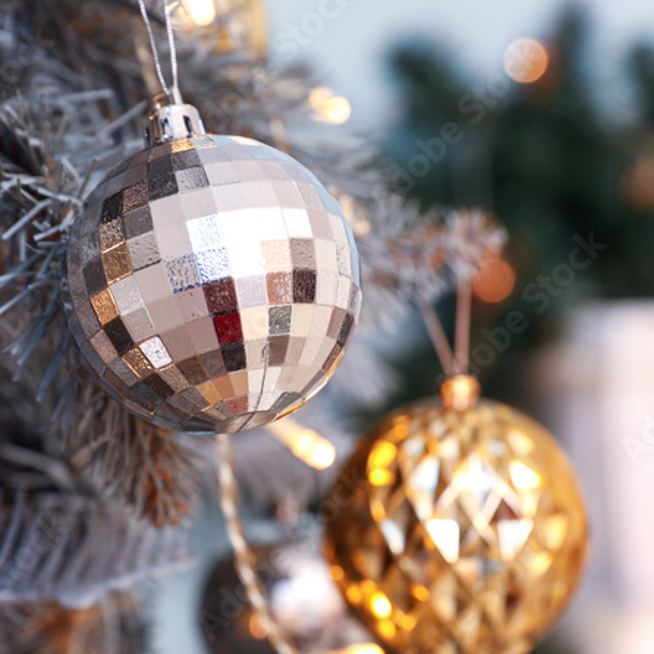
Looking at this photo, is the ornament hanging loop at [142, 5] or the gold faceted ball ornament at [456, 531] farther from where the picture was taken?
The gold faceted ball ornament.
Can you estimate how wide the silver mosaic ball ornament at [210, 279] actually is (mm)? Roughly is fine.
62 millimetres.
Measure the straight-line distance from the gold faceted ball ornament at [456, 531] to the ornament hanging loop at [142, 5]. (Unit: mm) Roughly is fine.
150 millimetres.
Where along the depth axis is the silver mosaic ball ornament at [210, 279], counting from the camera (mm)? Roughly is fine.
213 millimetres.
